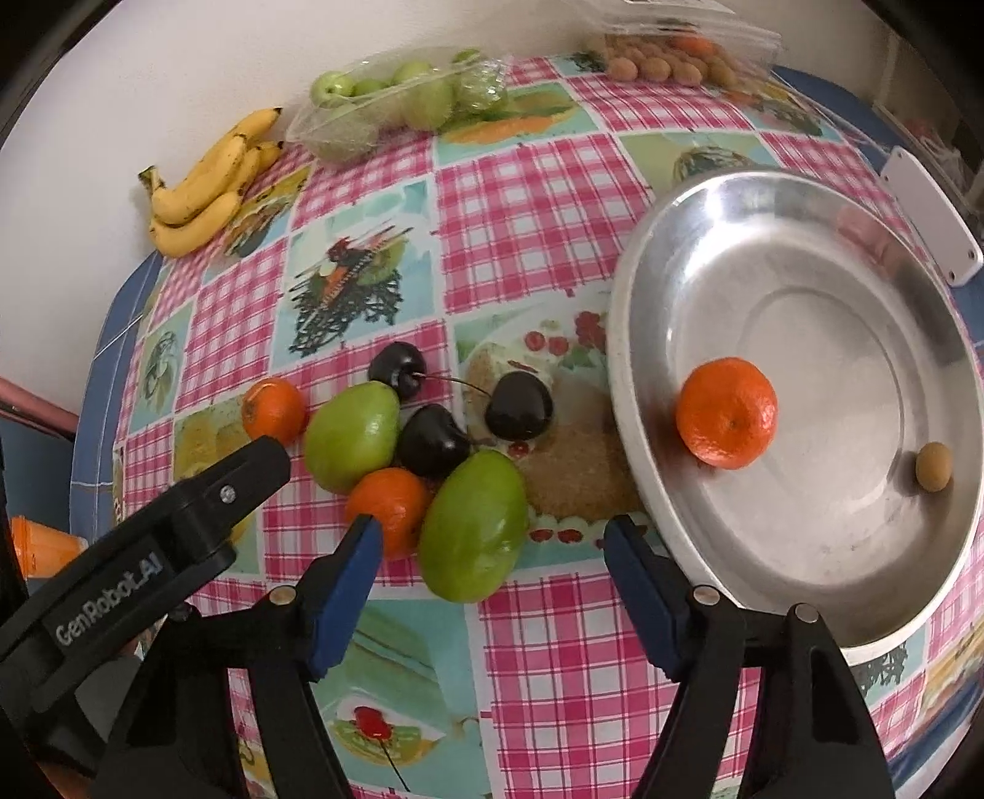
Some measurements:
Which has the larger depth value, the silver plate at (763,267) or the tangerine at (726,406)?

silver plate

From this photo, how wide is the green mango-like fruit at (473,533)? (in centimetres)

3.4

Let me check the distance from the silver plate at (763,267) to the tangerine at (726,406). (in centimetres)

10.2

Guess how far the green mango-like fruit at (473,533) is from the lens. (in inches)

4.6

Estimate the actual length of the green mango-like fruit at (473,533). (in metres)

0.055

